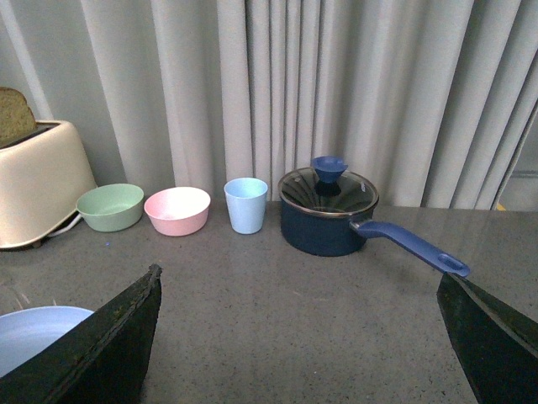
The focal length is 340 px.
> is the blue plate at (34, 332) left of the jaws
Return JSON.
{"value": true}
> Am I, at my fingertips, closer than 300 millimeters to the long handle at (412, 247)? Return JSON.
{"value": false}
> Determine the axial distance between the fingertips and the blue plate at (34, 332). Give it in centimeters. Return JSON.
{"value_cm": 18.4}
